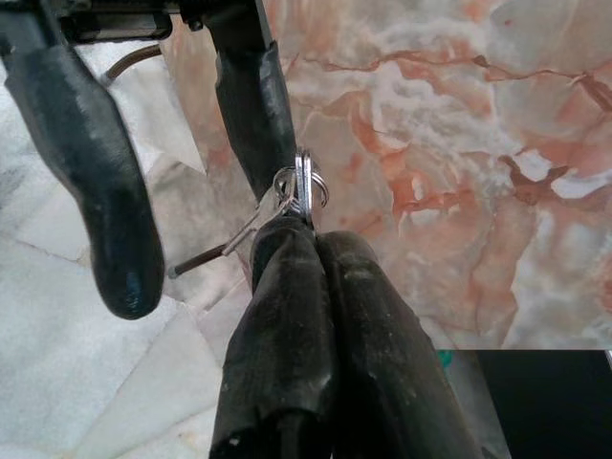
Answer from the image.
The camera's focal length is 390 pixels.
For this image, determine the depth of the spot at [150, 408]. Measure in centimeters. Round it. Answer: about 76cm
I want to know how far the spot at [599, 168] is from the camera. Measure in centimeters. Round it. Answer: about 28cm
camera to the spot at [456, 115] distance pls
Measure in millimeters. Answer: about 348mm
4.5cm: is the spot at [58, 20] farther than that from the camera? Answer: yep
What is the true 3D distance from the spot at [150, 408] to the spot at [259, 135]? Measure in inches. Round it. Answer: about 31in
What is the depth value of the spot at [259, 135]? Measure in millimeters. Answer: about 142mm
